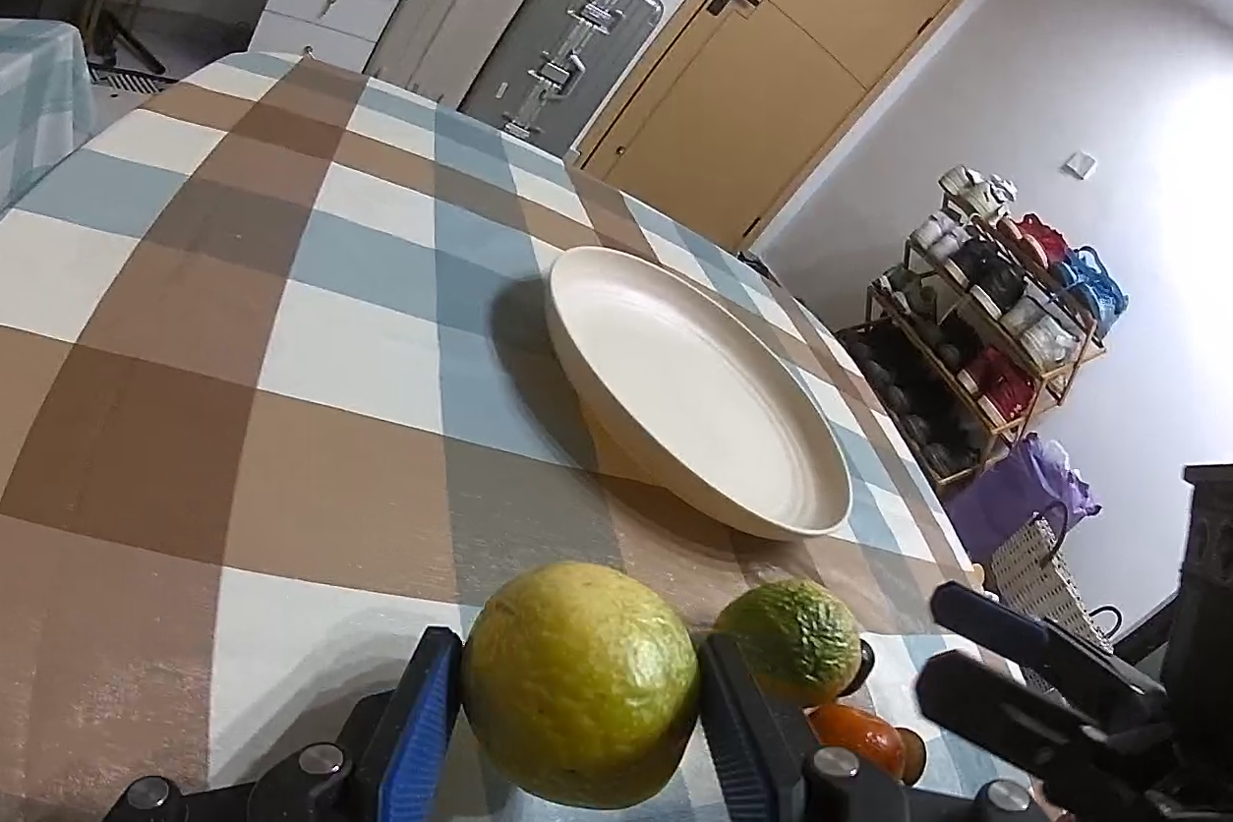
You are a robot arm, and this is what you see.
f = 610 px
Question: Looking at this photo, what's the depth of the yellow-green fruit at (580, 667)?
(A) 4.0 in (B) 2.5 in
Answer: A

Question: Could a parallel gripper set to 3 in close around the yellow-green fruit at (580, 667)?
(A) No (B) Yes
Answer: B

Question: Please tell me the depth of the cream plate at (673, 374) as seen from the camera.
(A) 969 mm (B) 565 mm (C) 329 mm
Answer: C

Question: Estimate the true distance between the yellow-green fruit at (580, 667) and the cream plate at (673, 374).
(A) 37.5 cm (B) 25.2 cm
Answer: B

